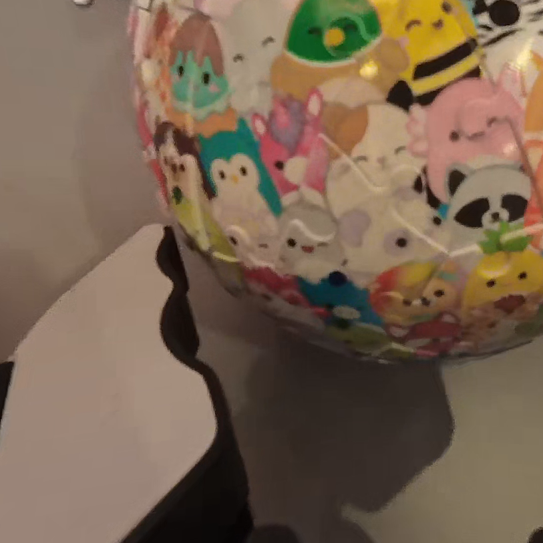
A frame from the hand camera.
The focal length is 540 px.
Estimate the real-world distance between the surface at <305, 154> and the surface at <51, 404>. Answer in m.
0.050
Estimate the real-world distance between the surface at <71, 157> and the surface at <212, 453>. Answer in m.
0.154
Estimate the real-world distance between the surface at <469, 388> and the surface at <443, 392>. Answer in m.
0.010
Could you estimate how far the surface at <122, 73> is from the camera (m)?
0.210
